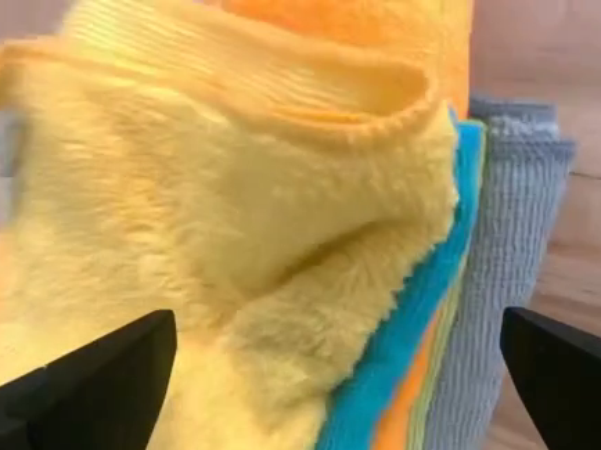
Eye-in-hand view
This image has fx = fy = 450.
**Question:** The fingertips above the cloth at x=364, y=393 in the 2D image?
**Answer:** Yes.

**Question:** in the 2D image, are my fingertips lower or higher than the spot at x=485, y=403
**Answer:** The fingertips are higher in the 2D image.

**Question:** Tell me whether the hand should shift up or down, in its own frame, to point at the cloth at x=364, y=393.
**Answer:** The gripper should go down.

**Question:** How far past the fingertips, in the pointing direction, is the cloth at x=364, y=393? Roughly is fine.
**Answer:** 2 centimeters in the pointing direction.

